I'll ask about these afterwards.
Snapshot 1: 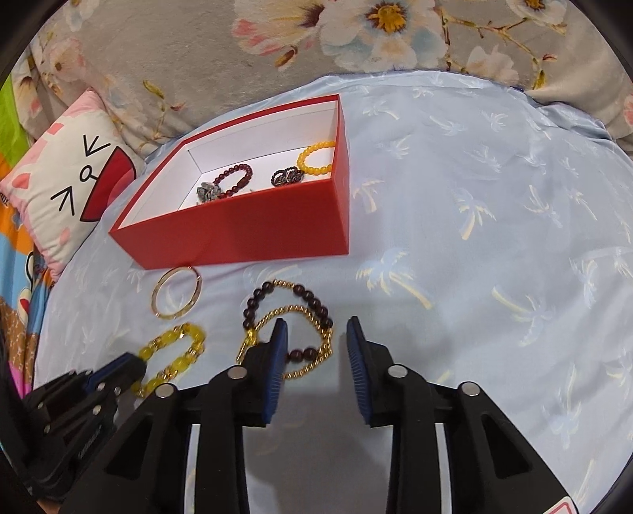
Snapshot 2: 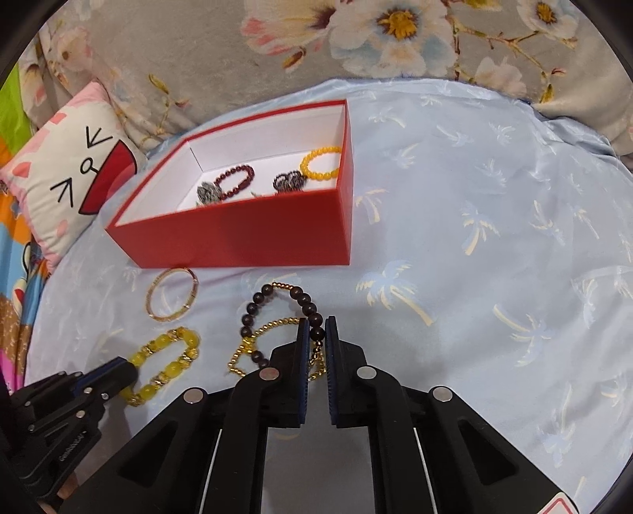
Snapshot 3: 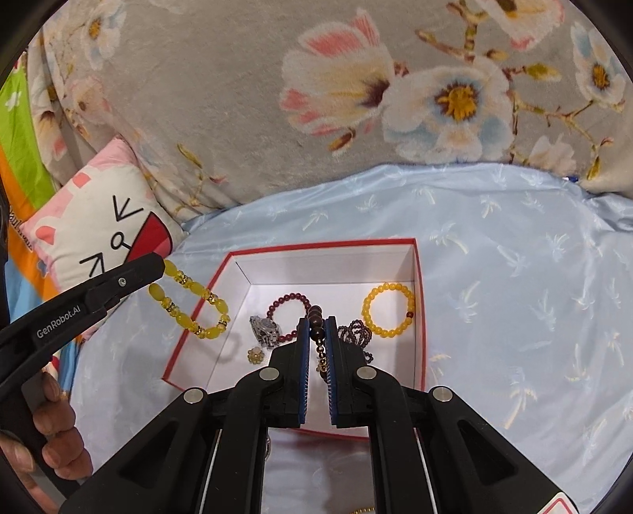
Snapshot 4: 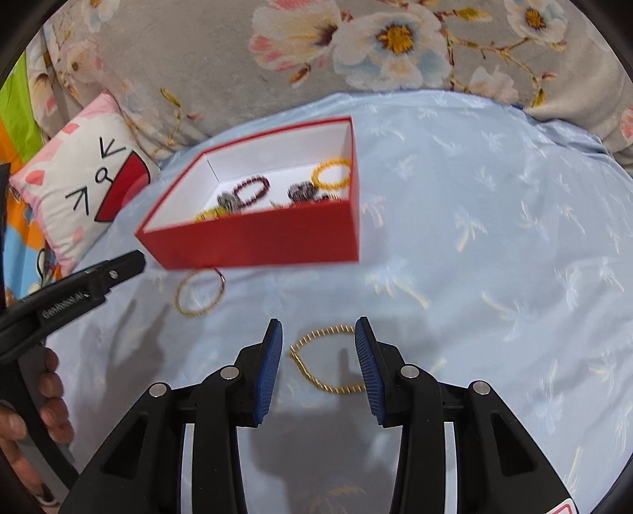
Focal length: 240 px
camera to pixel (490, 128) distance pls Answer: 0.276 meters
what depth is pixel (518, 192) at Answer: 0.210 meters
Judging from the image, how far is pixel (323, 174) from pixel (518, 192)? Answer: 0.250 meters
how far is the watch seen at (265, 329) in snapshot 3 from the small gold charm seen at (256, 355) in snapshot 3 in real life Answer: 0.030 meters
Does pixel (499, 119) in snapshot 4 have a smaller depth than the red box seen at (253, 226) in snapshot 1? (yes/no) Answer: no
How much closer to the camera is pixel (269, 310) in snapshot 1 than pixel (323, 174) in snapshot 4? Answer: 0.137 meters
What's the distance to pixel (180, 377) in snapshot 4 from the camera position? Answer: 0.166 meters
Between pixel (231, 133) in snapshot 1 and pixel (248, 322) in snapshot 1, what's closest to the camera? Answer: pixel (248, 322) in snapshot 1
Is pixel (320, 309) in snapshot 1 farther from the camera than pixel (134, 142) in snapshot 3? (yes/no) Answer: no
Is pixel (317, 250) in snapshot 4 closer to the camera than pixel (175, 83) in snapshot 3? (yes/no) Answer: yes
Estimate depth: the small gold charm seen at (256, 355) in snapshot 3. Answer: 0.253 meters
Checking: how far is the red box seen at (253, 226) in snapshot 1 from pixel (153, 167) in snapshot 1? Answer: 0.433 meters
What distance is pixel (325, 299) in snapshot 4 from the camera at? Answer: 0.187 meters
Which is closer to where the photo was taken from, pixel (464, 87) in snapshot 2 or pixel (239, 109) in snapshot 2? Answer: pixel (464, 87) in snapshot 2
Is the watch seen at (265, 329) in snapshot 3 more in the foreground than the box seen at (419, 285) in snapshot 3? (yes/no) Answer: no
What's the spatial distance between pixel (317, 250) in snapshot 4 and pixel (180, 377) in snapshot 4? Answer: 0.158 meters
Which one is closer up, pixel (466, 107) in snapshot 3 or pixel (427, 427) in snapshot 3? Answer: pixel (427, 427) in snapshot 3
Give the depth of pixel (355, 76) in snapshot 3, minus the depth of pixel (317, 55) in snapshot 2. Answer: -0.055 meters
